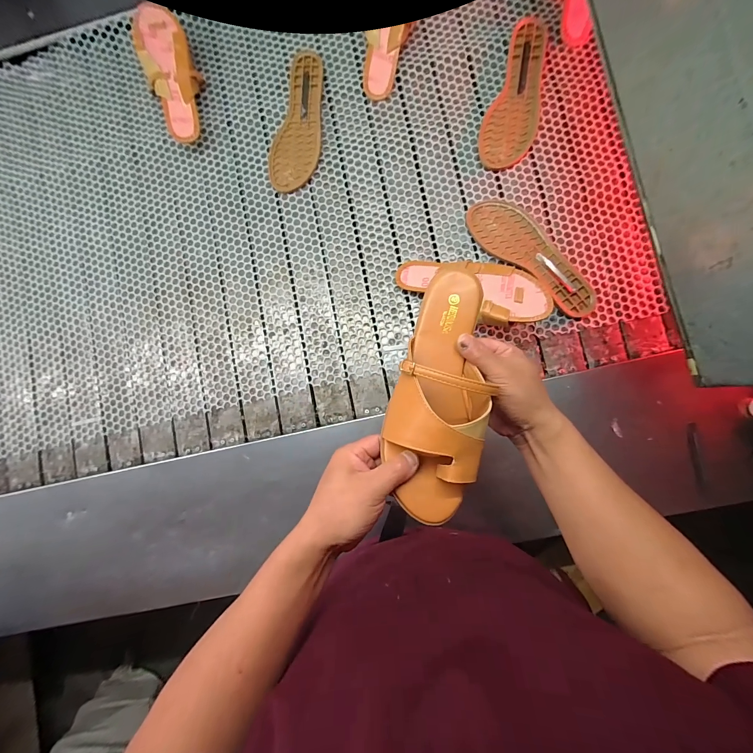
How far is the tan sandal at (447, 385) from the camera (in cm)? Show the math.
Edge pixels: (467, 269), (413, 519)
Actual size ≈ 24.3 cm
Size in pixels = √((467 − 413)² + (519 − 269)²) = 256 px
Focal length ≈ 320 px
Distance from the camera = focal length × actual size / size in pixels = 320 × 24.3 / 256 = 30.4 cm
